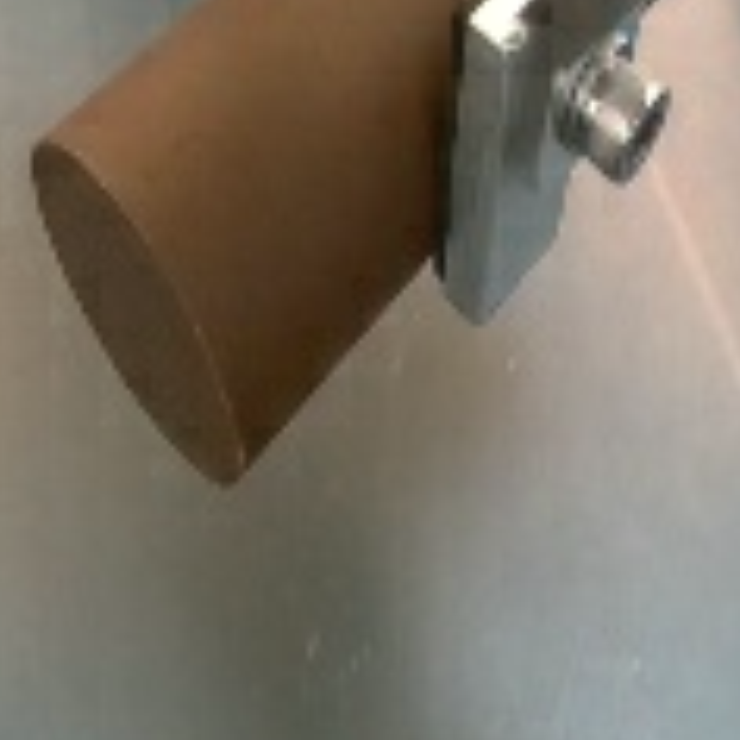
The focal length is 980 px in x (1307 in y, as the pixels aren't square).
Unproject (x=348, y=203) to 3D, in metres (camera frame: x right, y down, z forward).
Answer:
(-0.003, -0.016, 0.127)

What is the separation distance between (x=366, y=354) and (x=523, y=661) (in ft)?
0.201

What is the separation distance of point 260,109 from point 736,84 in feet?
0.600

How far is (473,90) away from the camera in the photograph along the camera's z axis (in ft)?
0.391

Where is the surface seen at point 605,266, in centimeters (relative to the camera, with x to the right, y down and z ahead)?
(5.6, -1.9, 23.5)

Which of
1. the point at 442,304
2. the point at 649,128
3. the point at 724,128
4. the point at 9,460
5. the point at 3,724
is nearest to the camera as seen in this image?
the point at 649,128

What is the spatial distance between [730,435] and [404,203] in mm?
114

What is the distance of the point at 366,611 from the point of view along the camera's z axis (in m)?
0.195

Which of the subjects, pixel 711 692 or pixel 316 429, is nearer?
pixel 711 692

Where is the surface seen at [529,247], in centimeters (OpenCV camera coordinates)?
(2.2, -1.3, 13.8)

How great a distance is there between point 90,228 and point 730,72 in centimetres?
19.8

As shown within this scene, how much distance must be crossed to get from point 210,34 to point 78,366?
102mm

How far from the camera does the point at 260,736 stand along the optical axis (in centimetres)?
18.3

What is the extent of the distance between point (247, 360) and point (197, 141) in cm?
2.1

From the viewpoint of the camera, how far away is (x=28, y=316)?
220 millimetres

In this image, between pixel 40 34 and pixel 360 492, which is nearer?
pixel 360 492

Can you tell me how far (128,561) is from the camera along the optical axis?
0.197m

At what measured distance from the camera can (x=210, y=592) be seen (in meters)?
0.195

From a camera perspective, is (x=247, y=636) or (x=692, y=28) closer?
(x=247, y=636)

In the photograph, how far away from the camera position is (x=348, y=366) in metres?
0.219

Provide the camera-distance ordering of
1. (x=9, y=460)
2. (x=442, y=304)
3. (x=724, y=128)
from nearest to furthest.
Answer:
(x=9, y=460) → (x=442, y=304) → (x=724, y=128)

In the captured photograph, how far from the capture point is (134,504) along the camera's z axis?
20.2 cm

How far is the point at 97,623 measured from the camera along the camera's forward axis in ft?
0.625
